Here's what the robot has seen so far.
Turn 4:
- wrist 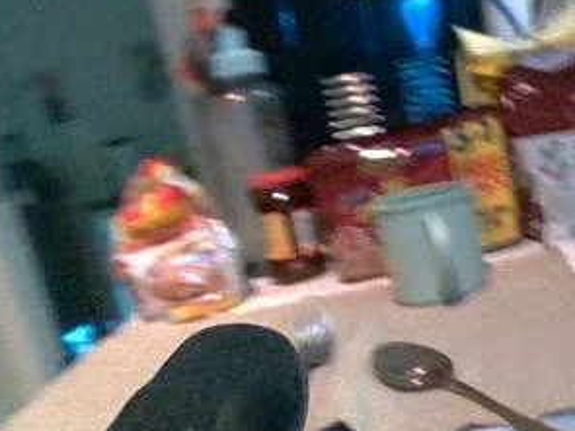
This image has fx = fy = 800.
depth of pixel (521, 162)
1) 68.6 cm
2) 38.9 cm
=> 1)
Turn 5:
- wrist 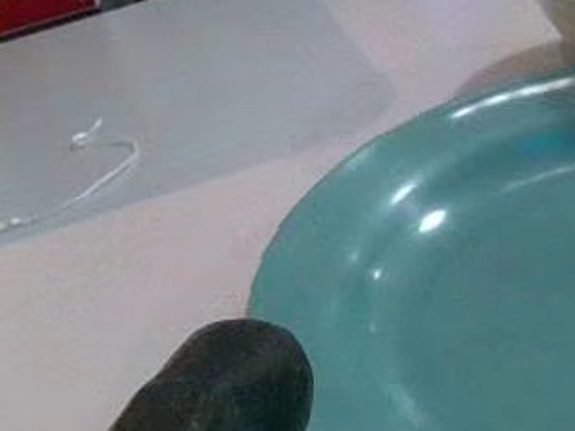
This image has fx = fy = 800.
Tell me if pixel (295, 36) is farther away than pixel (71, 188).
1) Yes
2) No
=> 1)
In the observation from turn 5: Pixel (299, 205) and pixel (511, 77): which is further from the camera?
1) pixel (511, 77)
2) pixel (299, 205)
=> 1)
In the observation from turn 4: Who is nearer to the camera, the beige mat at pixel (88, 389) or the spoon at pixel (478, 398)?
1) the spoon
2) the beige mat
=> 1)
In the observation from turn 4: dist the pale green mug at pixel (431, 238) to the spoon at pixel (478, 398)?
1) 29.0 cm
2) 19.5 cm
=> 2)
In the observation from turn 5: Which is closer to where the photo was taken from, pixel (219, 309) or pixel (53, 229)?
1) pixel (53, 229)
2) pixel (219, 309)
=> 2)
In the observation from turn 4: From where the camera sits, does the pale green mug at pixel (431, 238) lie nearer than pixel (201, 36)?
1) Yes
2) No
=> 1)
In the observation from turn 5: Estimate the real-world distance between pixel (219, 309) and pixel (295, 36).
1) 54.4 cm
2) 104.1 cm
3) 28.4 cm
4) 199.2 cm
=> 3)
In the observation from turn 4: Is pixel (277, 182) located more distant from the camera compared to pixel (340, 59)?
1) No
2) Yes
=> 1)
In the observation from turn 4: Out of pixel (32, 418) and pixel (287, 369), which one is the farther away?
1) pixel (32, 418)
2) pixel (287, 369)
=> 1)
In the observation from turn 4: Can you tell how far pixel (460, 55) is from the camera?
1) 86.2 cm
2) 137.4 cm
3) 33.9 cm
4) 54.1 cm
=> 1)
